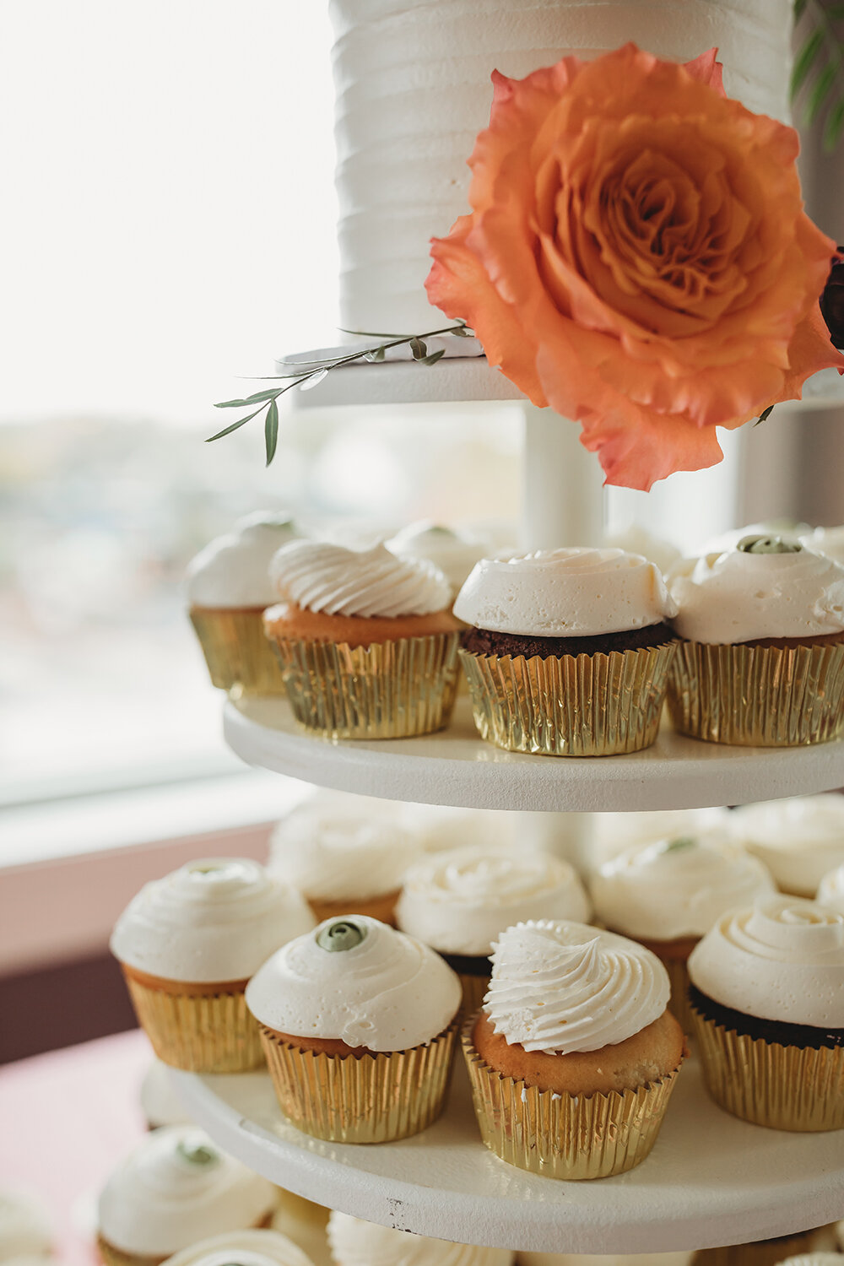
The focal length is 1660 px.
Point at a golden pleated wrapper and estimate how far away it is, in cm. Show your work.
Location: (563, 1123)
Endpoints: (474, 1106), (654, 1138)
Size in pixels = sqrt((654 - 474)^2 + (1138 - 1106)^2) = 183 px
Real size: about 5.9 cm
Depth = focal length * real size / size in pixels = 1660 * 5.9 / 183 = 53.5 cm
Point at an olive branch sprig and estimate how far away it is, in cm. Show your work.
Location: (321, 371)
Endpoints: (205, 442), (461, 321)
Size in pixels = sqrt((461 - 205)^2 + (442 - 321)^2) = 283 px
Real size: about 8.8 cm
Depth = focal length * real size / size in pixels = 1660 * 8.8 / 283 = 51.6 cm
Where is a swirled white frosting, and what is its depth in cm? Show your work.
Location: (563, 594)
Endpoints: (457, 597), (664, 592)
Size in pixels = sqrt((664 - 457)^2 + (597 - 592)^2) = 207 px
Real size: about 6.8 cm
Depth = focal length * real size / size in pixels = 1660 * 6.8 / 207 = 54.5 cm
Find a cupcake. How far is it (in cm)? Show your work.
Location: (572, 1050)
Endpoints: (572, 923), (572, 1176)
Size in pixels = 1176 - 923 = 253 px
Real size: about 8.2 cm
Depth = focal length * real size / size in pixels = 1660 * 8.2 / 253 = 53.8 cm
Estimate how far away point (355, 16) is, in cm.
55.5
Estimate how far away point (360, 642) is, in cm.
58.7
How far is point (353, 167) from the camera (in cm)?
56.9
